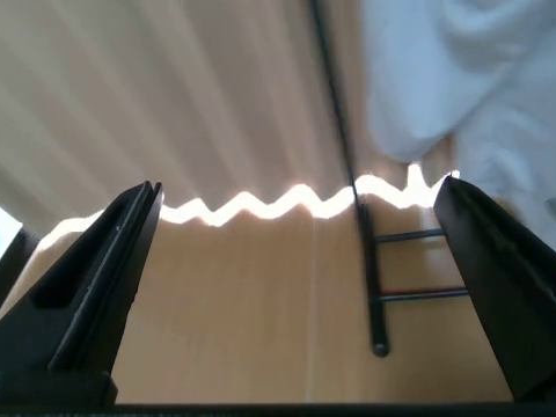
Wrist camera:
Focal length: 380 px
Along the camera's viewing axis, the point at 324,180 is 100.6cm out.
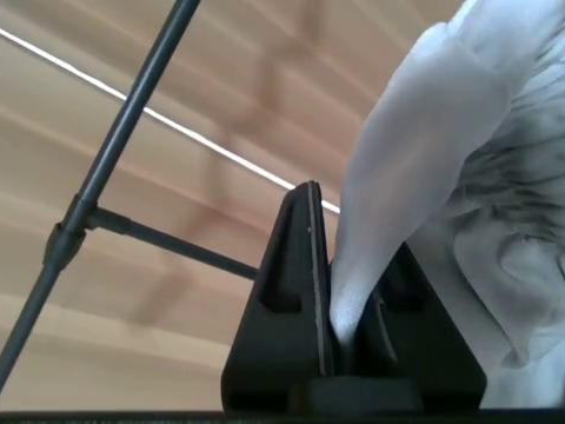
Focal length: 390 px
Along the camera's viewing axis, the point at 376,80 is 78.9cm out.
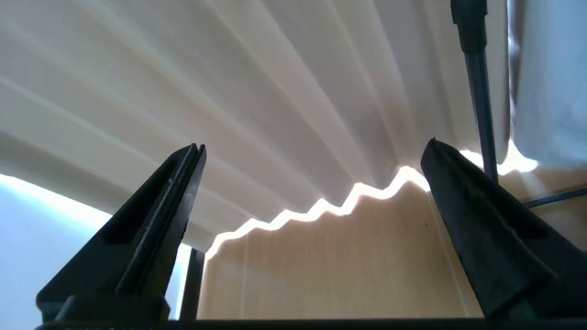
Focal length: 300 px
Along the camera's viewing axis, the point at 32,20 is 51.7cm out.
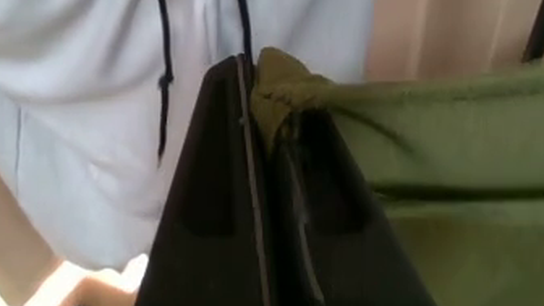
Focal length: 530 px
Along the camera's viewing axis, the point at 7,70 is 39.8cm out.
